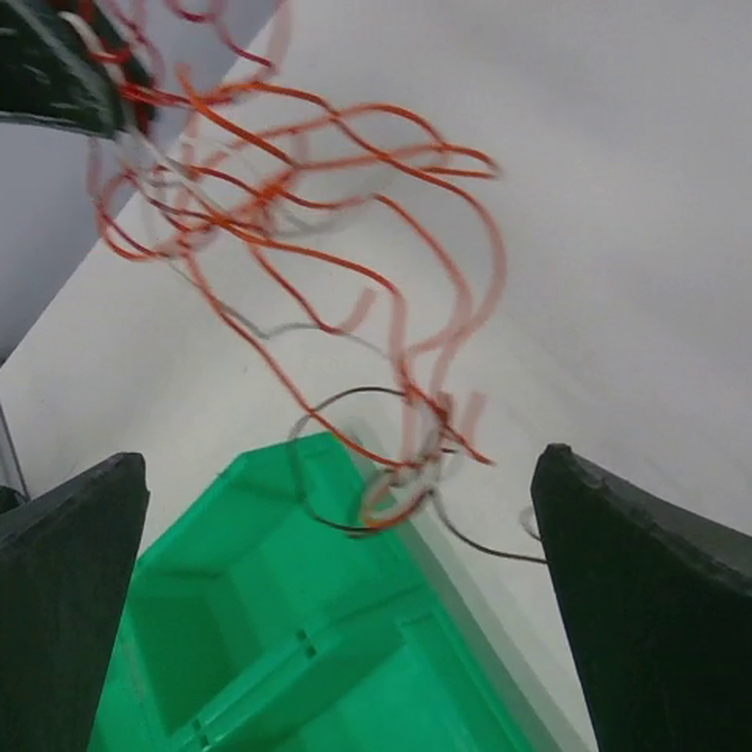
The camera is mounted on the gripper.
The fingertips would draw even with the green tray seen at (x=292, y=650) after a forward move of 0.04 m.
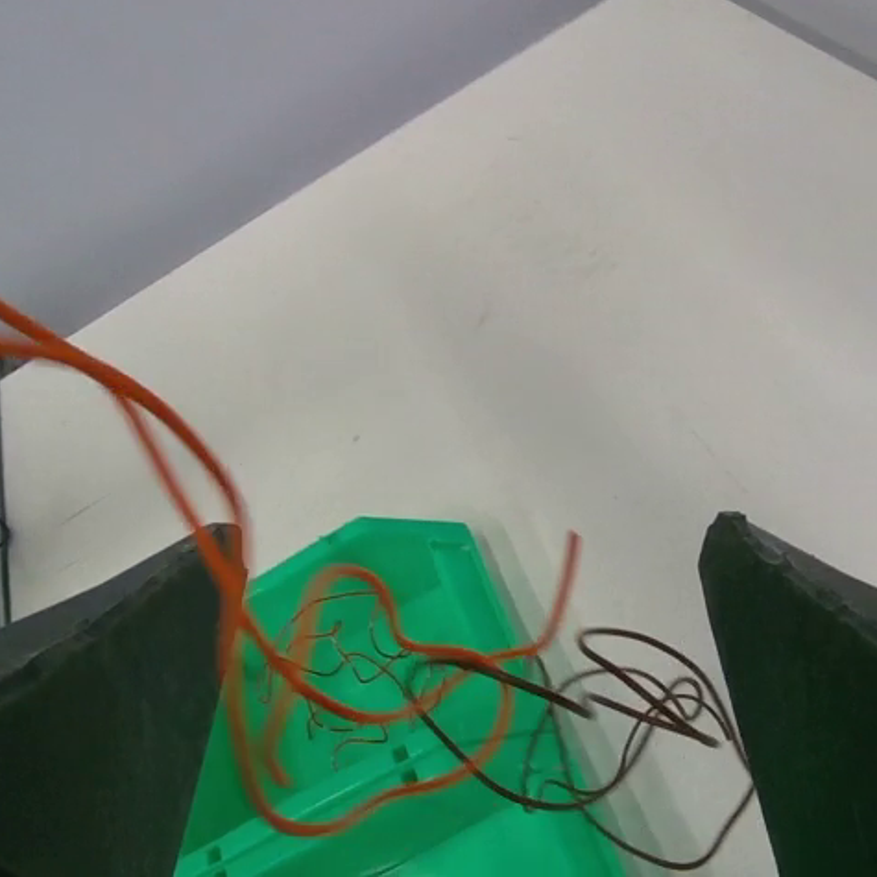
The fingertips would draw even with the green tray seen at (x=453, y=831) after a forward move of 0.01 m.
